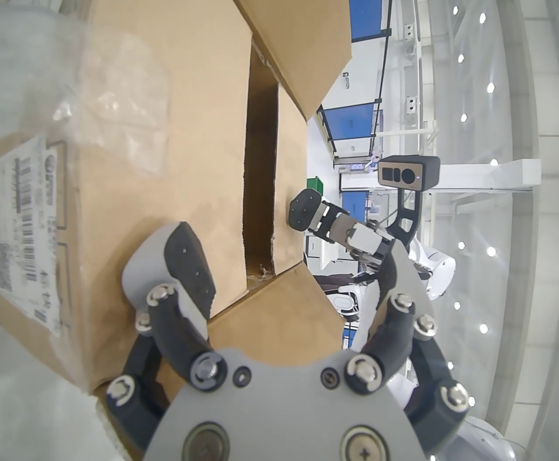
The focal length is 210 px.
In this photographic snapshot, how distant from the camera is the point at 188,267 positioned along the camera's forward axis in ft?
0.318

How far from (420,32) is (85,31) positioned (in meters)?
6.896

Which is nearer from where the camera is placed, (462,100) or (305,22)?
(305,22)

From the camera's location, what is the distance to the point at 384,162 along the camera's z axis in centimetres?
25.9

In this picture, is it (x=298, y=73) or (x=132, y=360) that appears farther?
(x=298, y=73)

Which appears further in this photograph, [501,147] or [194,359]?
[501,147]

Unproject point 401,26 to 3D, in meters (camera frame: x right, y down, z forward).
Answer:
(2.557, -4.534, 4.241)

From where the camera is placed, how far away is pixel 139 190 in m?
0.094

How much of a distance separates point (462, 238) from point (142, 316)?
6732mm

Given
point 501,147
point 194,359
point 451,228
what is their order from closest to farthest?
point 194,359 → point 501,147 → point 451,228

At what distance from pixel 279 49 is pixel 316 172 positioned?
13.063 feet

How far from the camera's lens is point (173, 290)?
77 millimetres

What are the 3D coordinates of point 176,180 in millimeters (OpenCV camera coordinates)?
(-60, -28, 113)

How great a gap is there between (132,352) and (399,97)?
6.342 m

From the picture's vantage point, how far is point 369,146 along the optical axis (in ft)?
16.429

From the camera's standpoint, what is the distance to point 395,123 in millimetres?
5036

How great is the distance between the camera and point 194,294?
0.091m

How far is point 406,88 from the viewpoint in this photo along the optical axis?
4.688 meters

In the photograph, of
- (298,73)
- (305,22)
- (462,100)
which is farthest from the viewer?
(462,100)

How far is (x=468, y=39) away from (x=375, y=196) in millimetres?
4056

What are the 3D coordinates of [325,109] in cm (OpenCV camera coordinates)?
(72.6, -219.3, 373.3)

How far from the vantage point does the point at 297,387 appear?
55mm

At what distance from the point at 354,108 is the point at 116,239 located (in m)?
4.320
